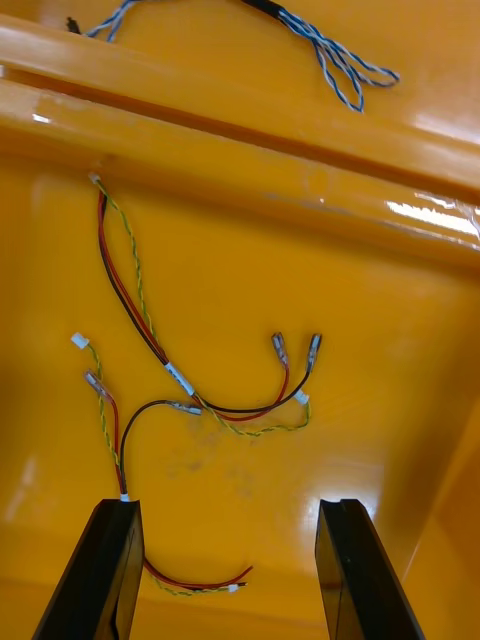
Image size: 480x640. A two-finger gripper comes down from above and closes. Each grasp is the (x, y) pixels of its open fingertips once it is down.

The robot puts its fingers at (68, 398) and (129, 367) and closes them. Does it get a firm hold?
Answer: Yes

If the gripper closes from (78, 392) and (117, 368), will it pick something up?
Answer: Yes

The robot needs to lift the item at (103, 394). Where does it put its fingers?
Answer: [[79, 394], [118, 370]]

